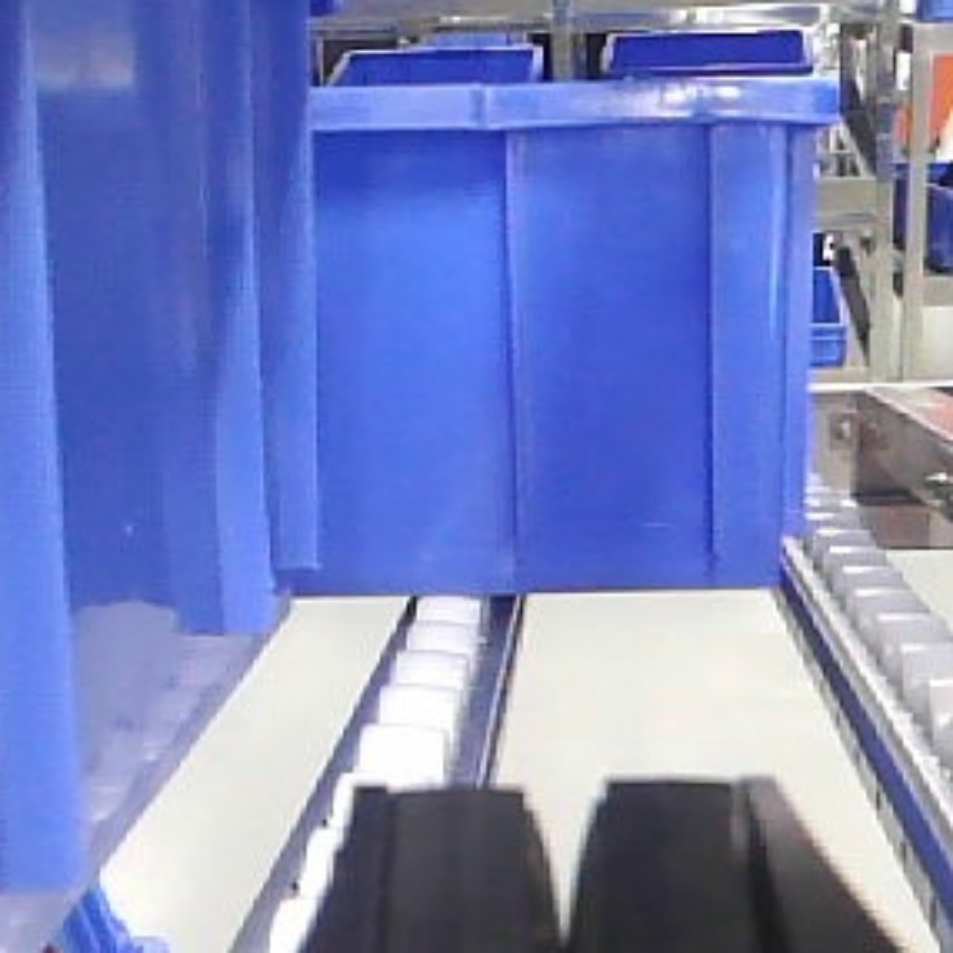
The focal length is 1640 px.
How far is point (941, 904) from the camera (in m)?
0.411
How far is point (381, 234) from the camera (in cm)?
54.6
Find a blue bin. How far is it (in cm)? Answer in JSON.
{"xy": [561, 264], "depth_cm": 55.0}
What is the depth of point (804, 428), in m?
0.593
